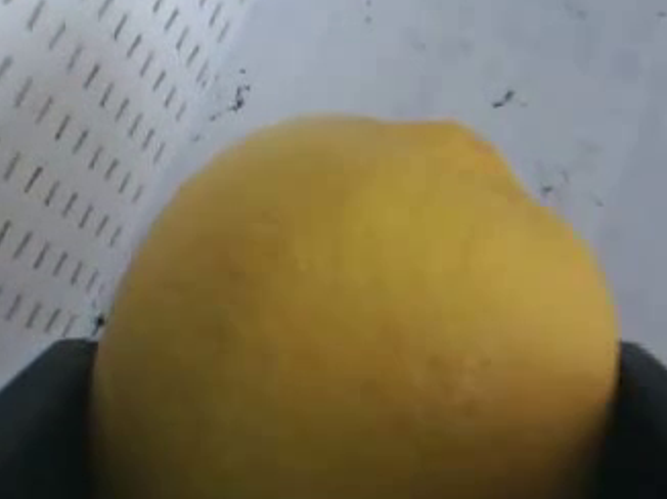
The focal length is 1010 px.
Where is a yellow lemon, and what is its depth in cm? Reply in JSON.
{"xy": [354, 373], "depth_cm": 8.9}
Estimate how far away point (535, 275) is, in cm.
9.7
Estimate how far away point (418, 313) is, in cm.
9.1
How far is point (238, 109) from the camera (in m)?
0.21
